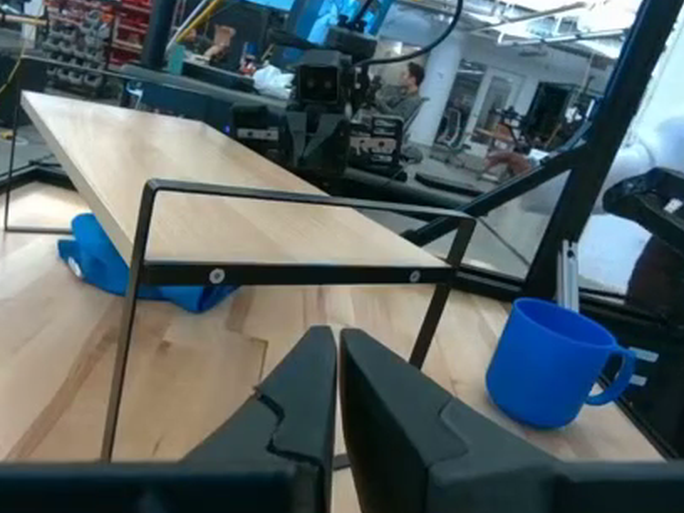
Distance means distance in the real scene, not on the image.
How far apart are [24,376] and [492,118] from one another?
461.5cm

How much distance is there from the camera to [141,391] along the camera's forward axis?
0.398 m

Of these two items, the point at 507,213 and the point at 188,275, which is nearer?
the point at 188,275

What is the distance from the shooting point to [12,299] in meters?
0.452

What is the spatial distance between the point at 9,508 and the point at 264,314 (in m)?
0.543

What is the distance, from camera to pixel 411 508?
0.063 m

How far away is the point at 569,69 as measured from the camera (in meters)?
4.366

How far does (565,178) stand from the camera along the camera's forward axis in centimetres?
82.8

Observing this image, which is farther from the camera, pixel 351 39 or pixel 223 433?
pixel 351 39

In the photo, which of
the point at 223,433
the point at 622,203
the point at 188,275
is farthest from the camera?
the point at 622,203

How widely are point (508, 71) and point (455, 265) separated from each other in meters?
4.565

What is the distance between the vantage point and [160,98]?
1.127 metres

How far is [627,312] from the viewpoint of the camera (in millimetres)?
898

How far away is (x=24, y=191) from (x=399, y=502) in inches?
30.11

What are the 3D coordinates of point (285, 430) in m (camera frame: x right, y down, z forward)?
(-0.007, 0.021, 0.064)

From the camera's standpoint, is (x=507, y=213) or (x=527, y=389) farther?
(x=507, y=213)

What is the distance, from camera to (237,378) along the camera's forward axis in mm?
454

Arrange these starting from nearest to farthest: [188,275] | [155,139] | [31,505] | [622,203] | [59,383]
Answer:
1. [31,505]
2. [188,275]
3. [59,383]
4. [155,139]
5. [622,203]

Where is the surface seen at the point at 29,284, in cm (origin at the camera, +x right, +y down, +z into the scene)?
(-29.3, 2.6, 48.0)

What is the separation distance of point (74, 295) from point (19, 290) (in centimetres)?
4.8

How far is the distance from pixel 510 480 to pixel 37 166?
848 millimetres

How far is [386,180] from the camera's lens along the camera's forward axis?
45.66 inches

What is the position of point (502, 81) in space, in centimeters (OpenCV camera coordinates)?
(127.1, -141.2, 450.3)
